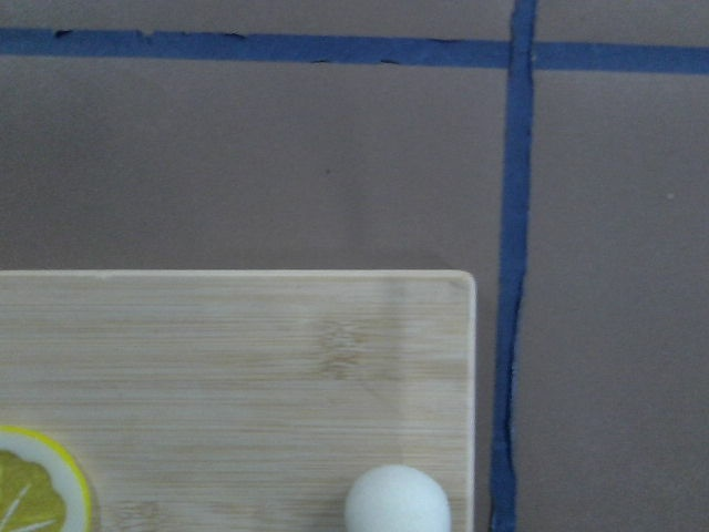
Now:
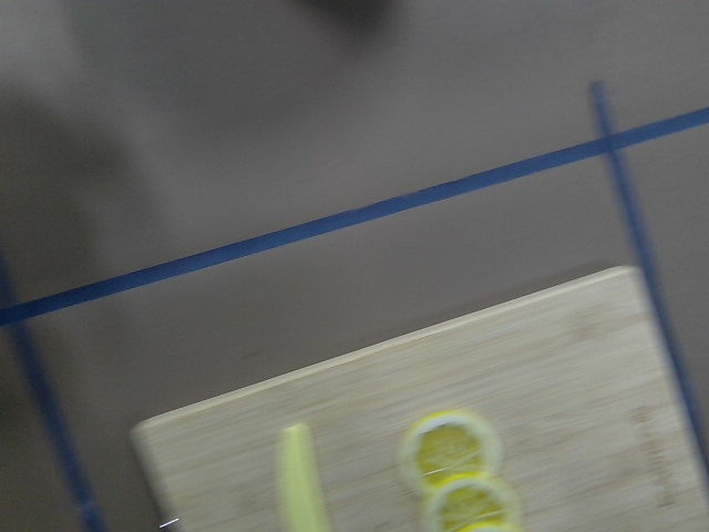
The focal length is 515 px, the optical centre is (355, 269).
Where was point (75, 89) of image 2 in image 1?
out of view
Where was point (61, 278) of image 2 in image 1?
out of view
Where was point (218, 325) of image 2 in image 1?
out of view
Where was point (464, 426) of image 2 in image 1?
[45, 468]
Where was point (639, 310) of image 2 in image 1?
[452, 356]
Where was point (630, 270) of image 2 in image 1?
[458, 277]
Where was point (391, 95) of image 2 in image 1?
out of view
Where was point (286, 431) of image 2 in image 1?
out of view
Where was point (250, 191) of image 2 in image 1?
out of view
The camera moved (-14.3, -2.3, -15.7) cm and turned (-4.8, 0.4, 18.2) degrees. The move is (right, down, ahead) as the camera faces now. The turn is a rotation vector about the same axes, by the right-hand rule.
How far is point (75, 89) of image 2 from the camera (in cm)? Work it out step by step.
Match in image 1: out of view, so can't triangulate
Depth ≈ 32.0 cm
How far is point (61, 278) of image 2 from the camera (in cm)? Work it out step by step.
Match in image 1: out of view, so can't triangulate
Depth ≈ 32.7 cm
